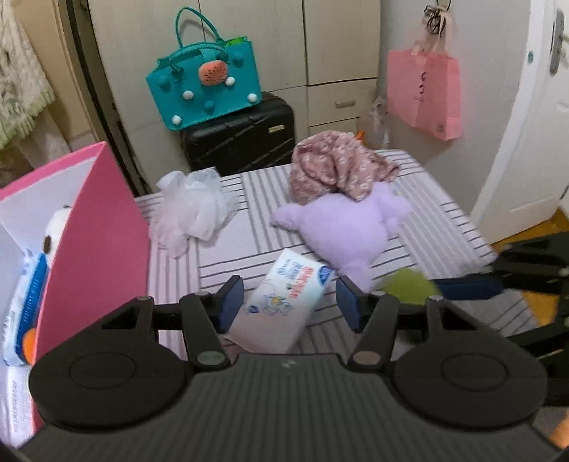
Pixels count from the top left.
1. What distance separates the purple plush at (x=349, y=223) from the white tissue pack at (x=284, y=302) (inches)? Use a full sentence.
distance from the purple plush at (x=349, y=223) to the white tissue pack at (x=284, y=302) is roughly 3.0 in
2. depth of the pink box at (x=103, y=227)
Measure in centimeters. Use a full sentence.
The pink box at (x=103, y=227) lies at roughly 15.0 cm from the camera.
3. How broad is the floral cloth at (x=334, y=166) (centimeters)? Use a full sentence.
To fit around the floral cloth at (x=334, y=166), the fingers should spread 5.2 cm.
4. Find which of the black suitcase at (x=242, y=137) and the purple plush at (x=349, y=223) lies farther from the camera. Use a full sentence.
Of the pair the black suitcase at (x=242, y=137) and the purple plush at (x=349, y=223), the one farther out is the black suitcase.
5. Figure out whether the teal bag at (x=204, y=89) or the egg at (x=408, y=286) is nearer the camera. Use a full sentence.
In the comparison between the egg at (x=408, y=286) and the teal bag at (x=204, y=89), the closer to the camera is the egg.
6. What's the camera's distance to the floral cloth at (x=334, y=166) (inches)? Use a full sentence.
The estimated depth of the floral cloth at (x=334, y=166) from the camera is 8.2 in.
